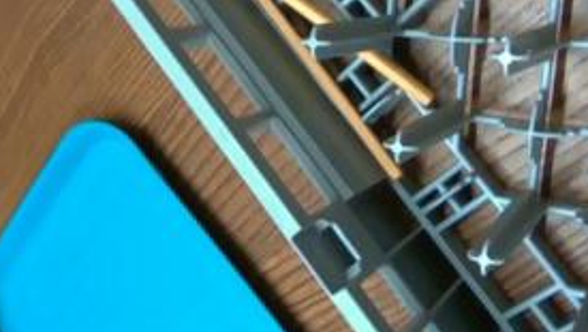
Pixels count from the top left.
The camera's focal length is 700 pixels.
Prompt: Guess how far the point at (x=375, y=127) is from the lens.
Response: It's about 0.365 meters away.

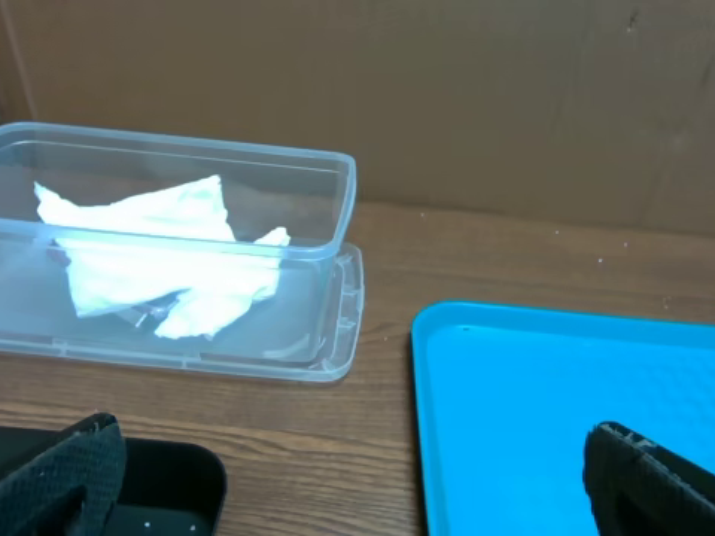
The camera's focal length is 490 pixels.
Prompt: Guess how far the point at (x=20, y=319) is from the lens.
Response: It's about 0.336 meters away.

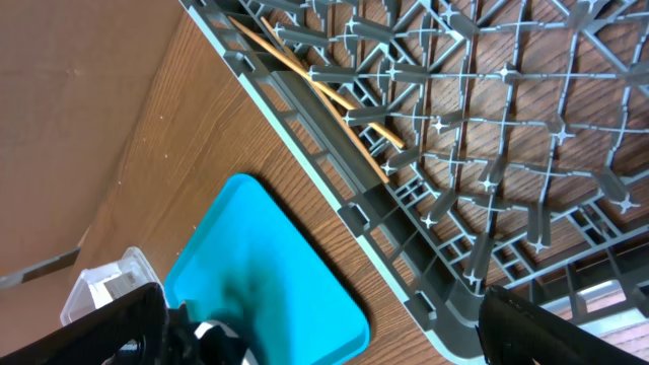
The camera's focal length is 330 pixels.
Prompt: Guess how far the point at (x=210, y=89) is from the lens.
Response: It's about 0.493 meters away.

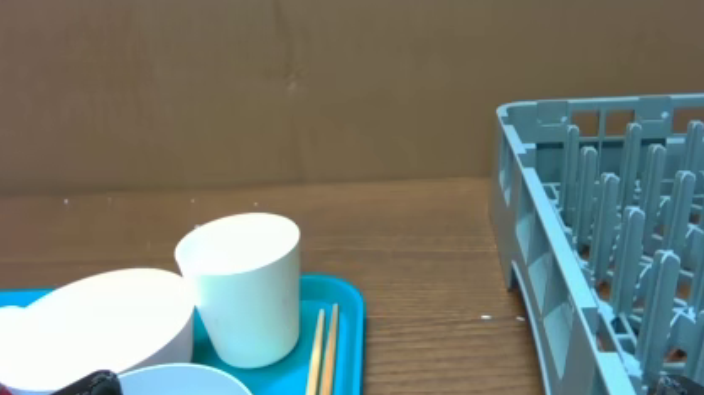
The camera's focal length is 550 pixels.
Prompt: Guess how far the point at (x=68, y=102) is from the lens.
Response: It's about 0.649 meters away.

